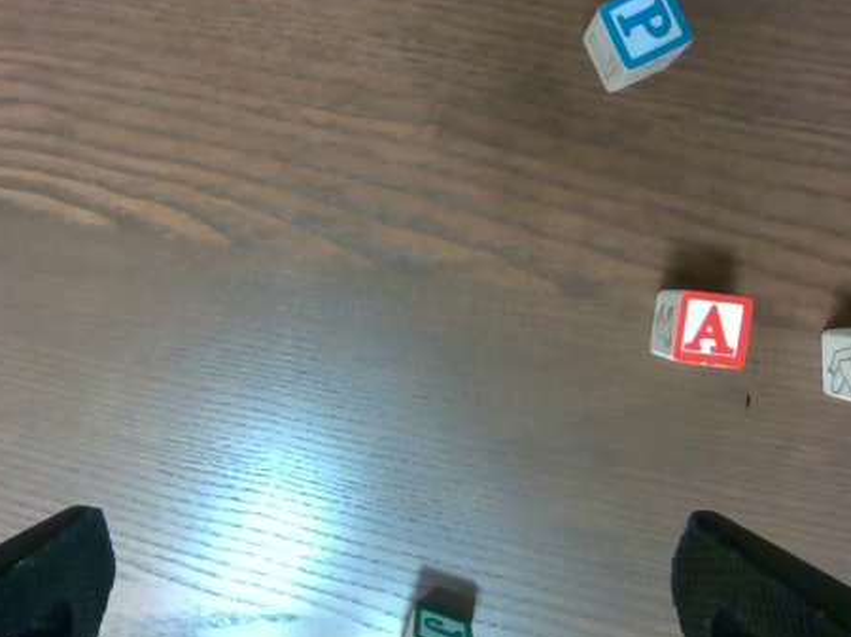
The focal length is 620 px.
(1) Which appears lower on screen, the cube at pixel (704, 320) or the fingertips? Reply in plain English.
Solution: The fingertips are lower in the picture.
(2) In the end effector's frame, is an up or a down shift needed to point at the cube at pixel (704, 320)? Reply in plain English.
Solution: To aim directly at the cube at pixel (704, 320), the end effector must shift, in its own frame, down.
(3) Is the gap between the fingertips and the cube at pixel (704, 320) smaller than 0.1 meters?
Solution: Nope.
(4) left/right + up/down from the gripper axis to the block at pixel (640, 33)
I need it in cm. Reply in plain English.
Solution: To line the gripper up with the block at pixel (640, 33) in its own frame, it should move 10.3 centimeters to the right and 6.9 centimeters up.
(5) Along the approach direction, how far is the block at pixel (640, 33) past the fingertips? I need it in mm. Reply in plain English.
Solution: The forward distance from the fingertips along the gripper's pointing direction to the block at pixel (640, 33) is 205 millimeters.
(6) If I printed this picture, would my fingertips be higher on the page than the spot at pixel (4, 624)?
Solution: Yep.
